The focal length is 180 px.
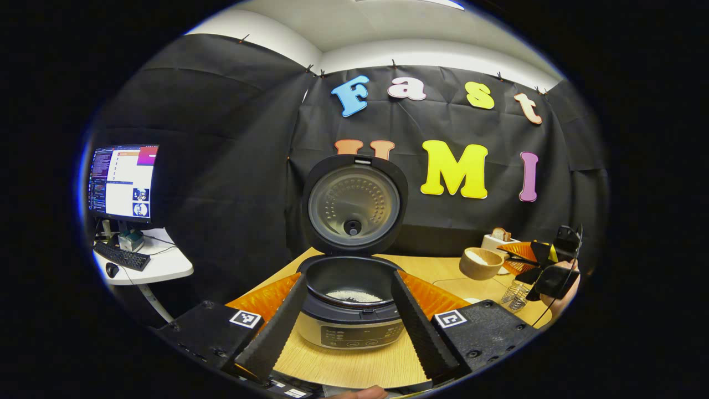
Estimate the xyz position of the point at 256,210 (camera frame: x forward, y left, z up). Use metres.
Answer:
(0.871, 0.527, -0.047)

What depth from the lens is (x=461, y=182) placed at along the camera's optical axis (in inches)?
28.64

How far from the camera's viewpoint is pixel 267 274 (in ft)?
3.094

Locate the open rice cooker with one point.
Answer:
(352, 299)

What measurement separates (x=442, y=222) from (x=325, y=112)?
99.0 cm

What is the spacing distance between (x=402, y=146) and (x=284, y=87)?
0.866 meters

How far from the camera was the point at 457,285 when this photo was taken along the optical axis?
0.475 metres

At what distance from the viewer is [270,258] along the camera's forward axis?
962mm

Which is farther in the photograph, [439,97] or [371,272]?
[439,97]

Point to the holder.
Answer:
(516, 296)

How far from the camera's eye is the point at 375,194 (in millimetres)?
372

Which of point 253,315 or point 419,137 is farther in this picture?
point 419,137

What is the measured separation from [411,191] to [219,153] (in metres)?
0.970

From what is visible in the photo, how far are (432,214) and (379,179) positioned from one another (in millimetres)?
556

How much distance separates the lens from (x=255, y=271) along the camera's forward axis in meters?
0.869

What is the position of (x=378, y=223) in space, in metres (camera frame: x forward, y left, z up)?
(0.402, -0.060, -0.055)

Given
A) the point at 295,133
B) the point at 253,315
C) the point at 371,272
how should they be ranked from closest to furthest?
the point at 253,315 < the point at 371,272 < the point at 295,133

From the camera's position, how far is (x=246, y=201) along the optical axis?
820 mm

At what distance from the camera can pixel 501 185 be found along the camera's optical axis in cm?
64.1
